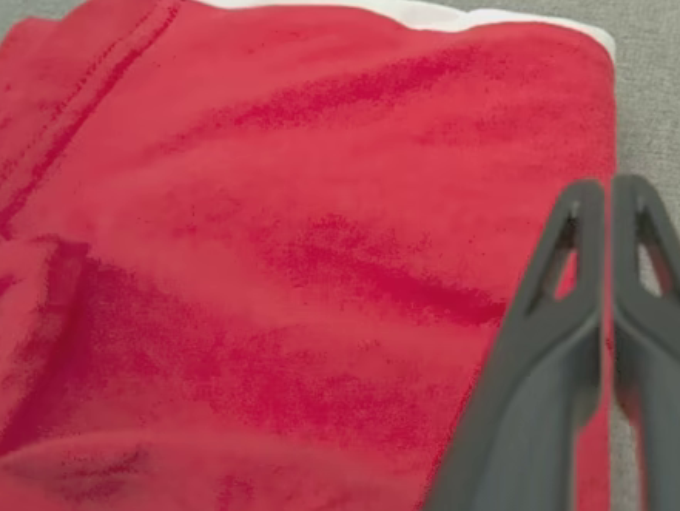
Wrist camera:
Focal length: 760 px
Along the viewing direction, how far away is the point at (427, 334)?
About 0.167 metres
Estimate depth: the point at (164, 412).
About 0.174 metres
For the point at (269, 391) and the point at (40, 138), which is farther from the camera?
The point at (40, 138)
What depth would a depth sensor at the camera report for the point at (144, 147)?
About 0.198 metres
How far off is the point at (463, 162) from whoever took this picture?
About 0.186 metres
